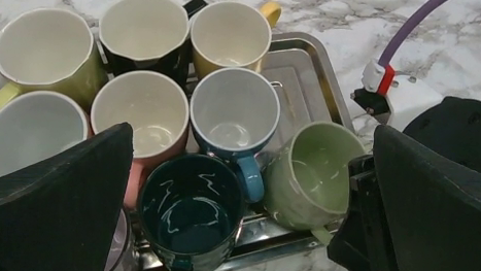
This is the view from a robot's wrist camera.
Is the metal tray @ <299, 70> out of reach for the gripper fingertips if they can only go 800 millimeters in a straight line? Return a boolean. False
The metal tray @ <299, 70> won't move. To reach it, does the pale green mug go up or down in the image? Up
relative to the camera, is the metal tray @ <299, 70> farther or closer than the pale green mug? Farther
